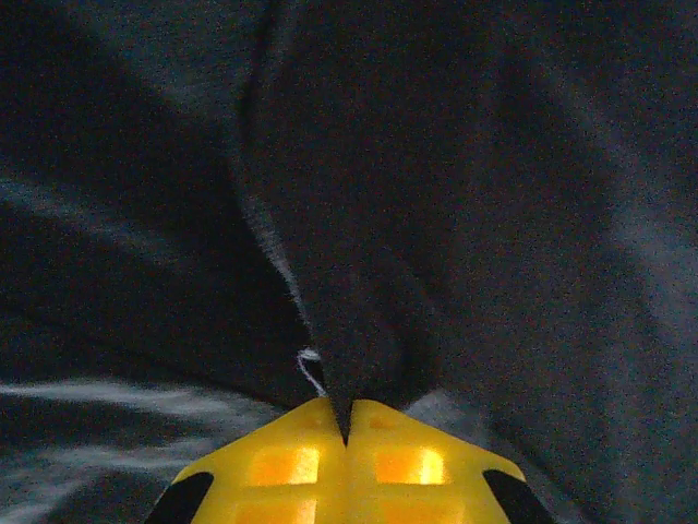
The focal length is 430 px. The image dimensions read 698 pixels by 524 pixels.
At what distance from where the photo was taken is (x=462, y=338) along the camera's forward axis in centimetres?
13.7

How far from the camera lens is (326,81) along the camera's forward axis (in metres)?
0.092

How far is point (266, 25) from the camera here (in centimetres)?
8.2

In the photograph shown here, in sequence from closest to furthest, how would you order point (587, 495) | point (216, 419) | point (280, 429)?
point (280, 429)
point (216, 419)
point (587, 495)

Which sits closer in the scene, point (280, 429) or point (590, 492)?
point (280, 429)

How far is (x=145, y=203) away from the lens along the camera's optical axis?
91mm

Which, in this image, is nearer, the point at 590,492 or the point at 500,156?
the point at 500,156

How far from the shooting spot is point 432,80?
0.322 feet

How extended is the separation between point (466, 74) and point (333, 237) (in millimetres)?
50

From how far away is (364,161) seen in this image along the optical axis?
0.338 ft

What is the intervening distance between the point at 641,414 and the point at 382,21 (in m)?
0.207

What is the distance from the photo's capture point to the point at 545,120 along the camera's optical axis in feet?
0.372

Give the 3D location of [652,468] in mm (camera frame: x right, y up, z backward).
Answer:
(161, -106, -220)

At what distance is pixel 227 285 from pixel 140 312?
22mm

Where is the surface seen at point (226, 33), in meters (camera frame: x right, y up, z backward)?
(-0.022, 0.044, -0.081)

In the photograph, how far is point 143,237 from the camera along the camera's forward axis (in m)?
0.094

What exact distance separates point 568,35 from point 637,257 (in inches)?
3.36
